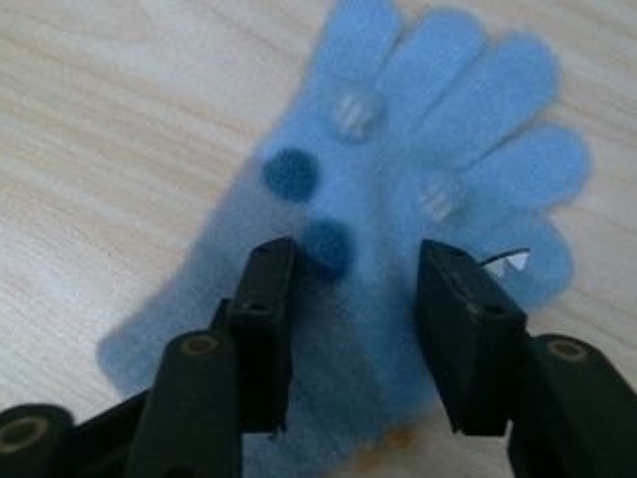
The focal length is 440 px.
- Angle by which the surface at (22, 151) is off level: 0°
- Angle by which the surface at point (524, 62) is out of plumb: 88°
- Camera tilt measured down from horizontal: 86°
